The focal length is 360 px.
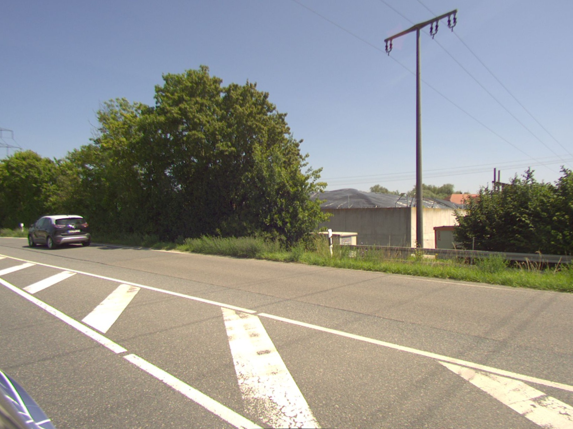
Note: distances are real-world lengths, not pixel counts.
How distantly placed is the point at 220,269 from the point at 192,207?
852 centimetres

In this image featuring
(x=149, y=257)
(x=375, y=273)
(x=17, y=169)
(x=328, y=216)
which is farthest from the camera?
(x=17, y=169)

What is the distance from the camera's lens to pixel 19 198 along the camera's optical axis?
3493 centimetres

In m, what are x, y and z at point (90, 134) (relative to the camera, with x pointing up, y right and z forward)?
(5.16, -13.05, 24.20)

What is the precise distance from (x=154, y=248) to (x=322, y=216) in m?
7.85

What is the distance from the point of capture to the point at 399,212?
84.5ft

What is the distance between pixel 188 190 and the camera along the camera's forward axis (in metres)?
18.5

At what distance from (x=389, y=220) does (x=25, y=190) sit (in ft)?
102

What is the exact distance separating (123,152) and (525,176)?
2076 cm

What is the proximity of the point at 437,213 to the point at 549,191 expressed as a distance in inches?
593

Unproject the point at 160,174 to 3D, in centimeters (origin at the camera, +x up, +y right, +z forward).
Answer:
(213, -690, 1989)

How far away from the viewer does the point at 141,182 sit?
20.6 m

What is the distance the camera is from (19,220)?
1340 inches

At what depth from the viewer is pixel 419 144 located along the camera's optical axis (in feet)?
61.4

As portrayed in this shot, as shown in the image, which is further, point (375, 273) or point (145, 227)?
point (145, 227)

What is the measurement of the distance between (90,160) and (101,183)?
1582 millimetres

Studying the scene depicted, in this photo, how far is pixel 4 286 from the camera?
27.9 ft

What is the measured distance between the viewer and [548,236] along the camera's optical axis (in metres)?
14.0

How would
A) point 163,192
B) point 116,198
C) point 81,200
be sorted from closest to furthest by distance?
point 163,192
point 116,198
point 81,200

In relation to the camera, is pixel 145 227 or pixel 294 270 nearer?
pixel 294 270

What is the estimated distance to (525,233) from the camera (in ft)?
49.9

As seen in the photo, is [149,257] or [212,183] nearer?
[149,257]

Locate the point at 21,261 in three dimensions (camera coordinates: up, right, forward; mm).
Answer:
(-1695, -9832, 13599)
